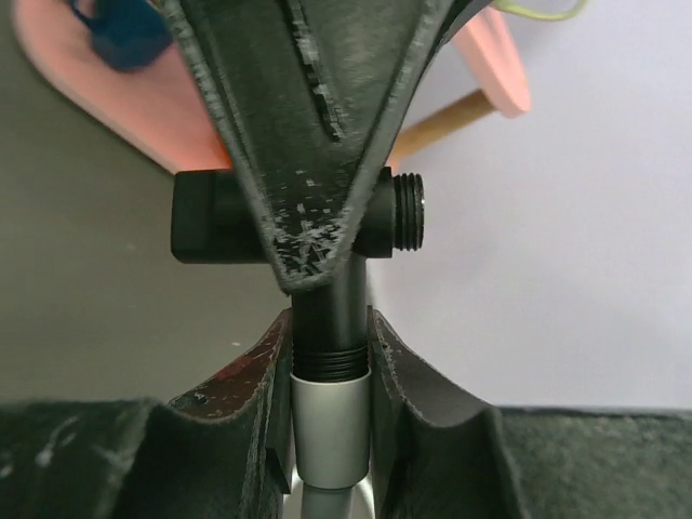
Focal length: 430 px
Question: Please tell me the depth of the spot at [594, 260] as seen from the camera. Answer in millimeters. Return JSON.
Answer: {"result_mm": 576}

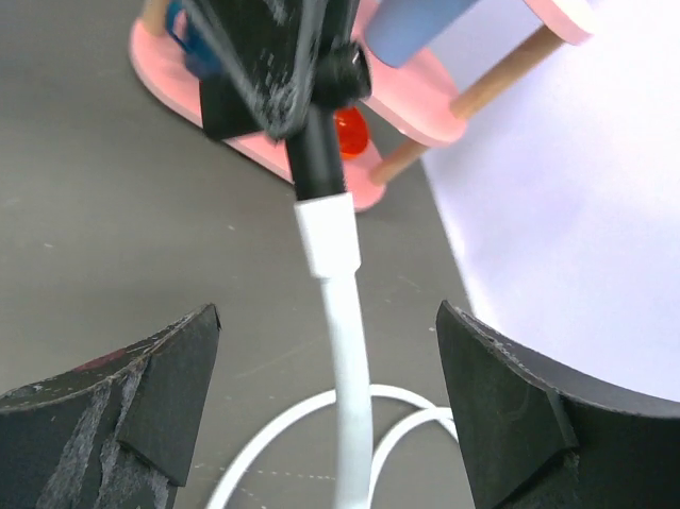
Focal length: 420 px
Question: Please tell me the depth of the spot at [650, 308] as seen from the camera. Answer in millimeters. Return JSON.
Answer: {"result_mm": 545}

